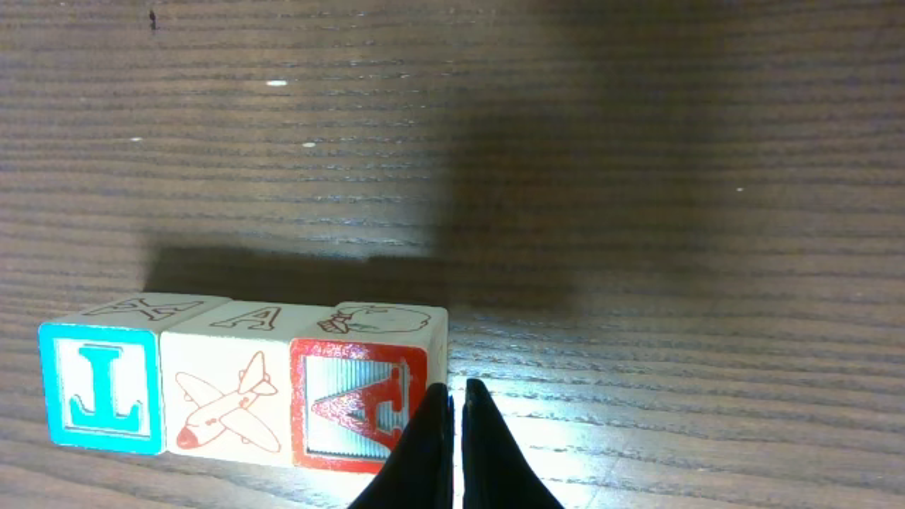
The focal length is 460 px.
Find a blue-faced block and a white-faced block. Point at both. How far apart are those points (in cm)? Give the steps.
Blue-faced block: pixel (99, 341), depth: about 10.1 cm
White-faced block: pixel (224, 351), depth: about 9.9 cm
Offset across the image: about 2.9 cm
Depth offset = 10.1 - 9.9 = 0.2 cm
Straight-line distance = sqrt(offset across the image^2 + depth offset^2) = sqrt(2.9^2 + 0.2^2) = 2.9 cm
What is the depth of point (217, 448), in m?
0.102
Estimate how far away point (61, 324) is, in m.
0.102
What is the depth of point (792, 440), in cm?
11.4
